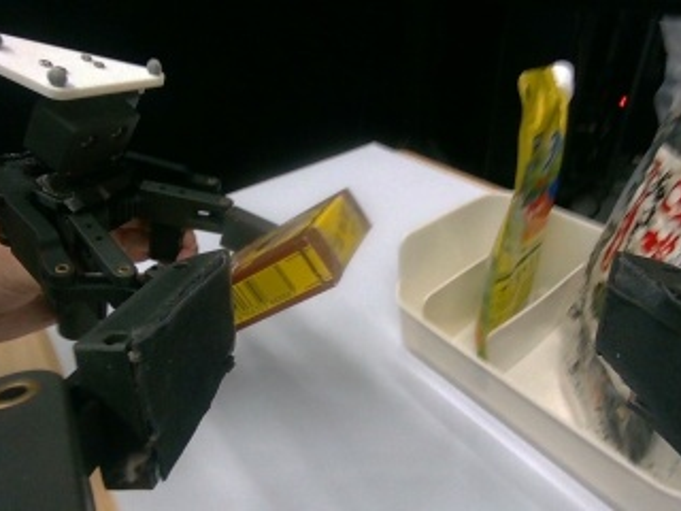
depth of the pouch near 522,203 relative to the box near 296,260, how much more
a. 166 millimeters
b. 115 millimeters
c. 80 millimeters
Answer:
c. 80 millimeters
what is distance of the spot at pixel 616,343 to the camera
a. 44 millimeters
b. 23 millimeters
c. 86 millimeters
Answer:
c. 86 millimeters
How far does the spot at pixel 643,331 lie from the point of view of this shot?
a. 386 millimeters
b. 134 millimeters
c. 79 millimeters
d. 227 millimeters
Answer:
c. 79 millimeters
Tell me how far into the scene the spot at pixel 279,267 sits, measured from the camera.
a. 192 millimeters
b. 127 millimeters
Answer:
a. 192 millimeters
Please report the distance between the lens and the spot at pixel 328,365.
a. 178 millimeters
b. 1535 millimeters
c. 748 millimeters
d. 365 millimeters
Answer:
d. 365 millimeters
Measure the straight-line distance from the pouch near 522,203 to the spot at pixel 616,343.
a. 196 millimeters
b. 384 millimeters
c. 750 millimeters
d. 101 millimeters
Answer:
a. 196 millimeters
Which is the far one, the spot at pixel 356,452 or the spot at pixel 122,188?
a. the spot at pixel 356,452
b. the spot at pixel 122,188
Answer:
a. the spot at pixel 356,452
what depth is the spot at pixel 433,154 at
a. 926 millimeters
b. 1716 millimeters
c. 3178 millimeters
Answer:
b. 1716 millimeters
